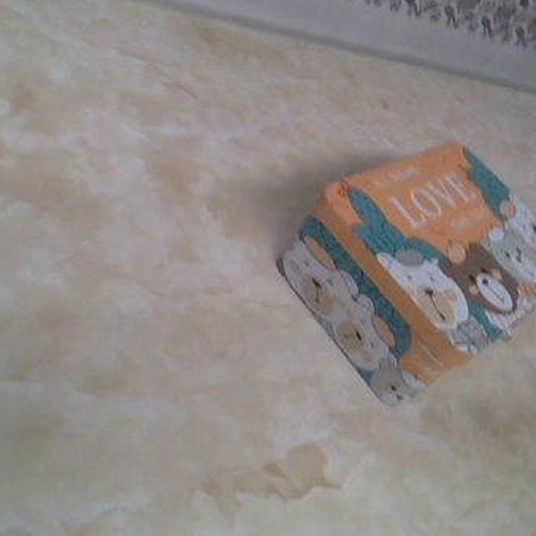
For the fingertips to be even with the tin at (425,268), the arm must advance 251 millimeters.
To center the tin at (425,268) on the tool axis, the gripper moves 106 millimeters to the right and 104 millimeters down.
